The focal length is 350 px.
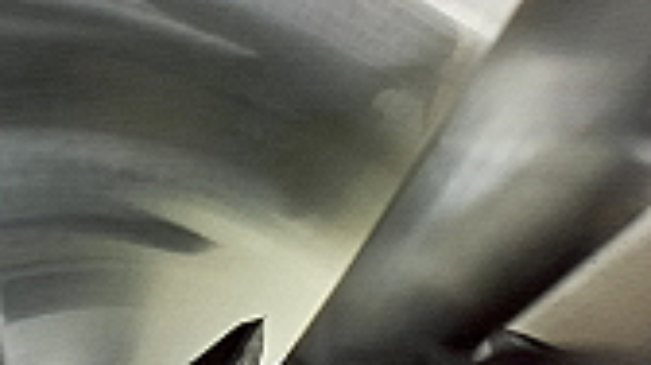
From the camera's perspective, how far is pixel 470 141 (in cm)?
12.6

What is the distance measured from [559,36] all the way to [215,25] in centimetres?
11.5

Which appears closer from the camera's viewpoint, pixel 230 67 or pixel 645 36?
pixel 230 67

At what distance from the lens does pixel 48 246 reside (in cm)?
13.5

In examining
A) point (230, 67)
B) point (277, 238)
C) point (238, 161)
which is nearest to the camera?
point (230, 67)

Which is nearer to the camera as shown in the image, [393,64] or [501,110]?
[393,64]

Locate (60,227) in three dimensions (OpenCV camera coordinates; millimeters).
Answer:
(-98, 17, 130)

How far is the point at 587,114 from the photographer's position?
0.144m

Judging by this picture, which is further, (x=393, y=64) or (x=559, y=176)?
(x=559, y=176)

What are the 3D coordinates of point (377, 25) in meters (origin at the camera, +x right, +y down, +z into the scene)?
(0.014, -0.041, 0.091)

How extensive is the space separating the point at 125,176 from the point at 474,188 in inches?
5.23

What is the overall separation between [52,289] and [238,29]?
142mm

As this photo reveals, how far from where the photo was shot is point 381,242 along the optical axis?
150 mm

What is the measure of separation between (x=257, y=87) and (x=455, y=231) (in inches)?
4.25

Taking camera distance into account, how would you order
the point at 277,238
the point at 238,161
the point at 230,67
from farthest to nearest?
the point at 277,238
the point at 238,161
the point at 230,67

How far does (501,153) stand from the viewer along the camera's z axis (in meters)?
0.140

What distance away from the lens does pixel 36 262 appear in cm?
13.9

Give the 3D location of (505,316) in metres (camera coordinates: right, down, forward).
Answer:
(0.096, 0.071, 0.185)

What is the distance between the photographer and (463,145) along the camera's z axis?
0.412 feet

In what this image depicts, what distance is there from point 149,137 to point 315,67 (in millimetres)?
57

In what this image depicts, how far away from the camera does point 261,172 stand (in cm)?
12.3

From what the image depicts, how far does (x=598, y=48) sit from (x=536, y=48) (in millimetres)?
37

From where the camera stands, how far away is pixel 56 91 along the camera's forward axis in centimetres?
9.7
